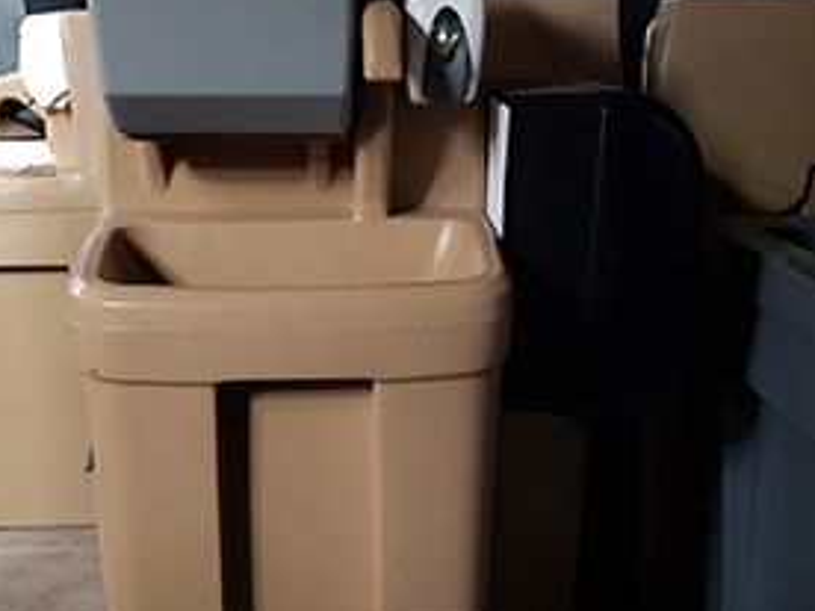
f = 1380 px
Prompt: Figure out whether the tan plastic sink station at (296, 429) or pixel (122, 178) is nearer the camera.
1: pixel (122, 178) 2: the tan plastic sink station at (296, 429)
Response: 2

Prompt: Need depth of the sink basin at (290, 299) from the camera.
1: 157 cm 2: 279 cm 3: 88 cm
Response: 1

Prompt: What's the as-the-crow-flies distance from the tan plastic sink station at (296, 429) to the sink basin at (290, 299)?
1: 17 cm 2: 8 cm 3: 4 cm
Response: 1

